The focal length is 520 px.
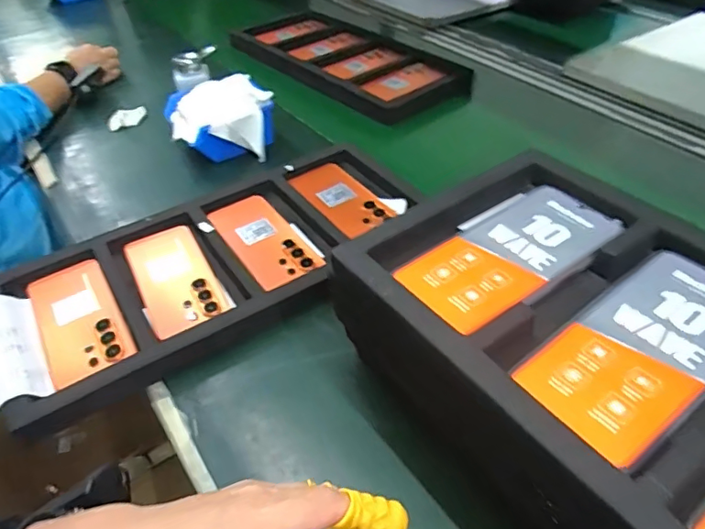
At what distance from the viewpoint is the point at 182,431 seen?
0.452 m

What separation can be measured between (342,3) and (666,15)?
2.533 ft

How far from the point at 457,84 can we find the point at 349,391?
648 millimetres

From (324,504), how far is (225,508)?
4.9cm

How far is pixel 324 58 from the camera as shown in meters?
1.025

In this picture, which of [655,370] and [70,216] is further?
[70,216]

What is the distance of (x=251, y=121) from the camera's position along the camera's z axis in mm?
738

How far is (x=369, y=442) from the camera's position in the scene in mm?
452

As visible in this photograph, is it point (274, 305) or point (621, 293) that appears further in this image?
point (274, 305)

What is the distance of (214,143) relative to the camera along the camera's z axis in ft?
2.408

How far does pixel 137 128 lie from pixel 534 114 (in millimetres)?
670

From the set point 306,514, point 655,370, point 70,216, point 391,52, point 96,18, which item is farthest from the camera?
point 96,18

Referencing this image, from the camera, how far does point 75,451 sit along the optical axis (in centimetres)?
46.1

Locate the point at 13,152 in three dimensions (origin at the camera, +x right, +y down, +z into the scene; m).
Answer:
(-0.540, -0.177, 0.818)

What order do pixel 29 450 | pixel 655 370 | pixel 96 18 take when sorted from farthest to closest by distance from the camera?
pixel 96 18 > pixel 29 450 > pixel 655 370

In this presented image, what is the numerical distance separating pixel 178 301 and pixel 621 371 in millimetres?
415

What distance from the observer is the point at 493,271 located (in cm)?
37.7

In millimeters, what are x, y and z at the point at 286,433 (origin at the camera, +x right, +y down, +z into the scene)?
(-60, 153, 462)

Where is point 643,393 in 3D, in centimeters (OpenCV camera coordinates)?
(16.6, 7.4, 29.9)

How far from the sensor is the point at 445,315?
34.1 centimetres

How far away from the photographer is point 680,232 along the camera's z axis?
38.0 centimetres

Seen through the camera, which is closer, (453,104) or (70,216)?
(70,216)

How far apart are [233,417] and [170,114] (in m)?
0.513
